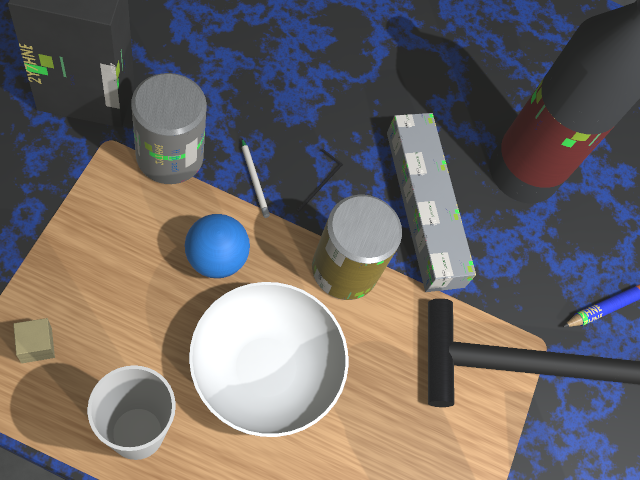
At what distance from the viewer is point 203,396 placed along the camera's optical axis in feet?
2.528

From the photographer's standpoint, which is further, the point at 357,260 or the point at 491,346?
the point at 491,346

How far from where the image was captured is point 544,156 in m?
0.879

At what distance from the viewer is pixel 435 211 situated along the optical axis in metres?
0.895

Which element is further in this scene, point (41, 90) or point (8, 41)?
point (8, 41)

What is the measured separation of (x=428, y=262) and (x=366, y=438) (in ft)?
0.644

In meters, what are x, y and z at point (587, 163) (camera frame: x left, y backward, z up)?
(-0.328, -1.005, 0.094)

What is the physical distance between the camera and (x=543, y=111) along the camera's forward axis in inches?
33.08

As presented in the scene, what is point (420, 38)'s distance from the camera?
3.426ft

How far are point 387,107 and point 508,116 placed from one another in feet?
0.505

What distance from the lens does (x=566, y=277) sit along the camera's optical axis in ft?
3.066

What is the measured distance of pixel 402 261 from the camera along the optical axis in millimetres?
910

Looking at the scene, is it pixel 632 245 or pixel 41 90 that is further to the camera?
pixel 632 245

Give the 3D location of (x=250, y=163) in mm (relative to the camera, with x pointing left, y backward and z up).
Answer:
(78, -921, 86)

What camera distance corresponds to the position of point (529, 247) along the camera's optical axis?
94.3 centimetres

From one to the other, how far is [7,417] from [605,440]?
1.979 feet

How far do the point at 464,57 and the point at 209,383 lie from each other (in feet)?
1.742

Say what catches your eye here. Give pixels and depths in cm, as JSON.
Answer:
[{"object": "box", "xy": [77, 56], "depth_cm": 81.3}, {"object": "hex key", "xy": [324, 182], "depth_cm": 93.2}]
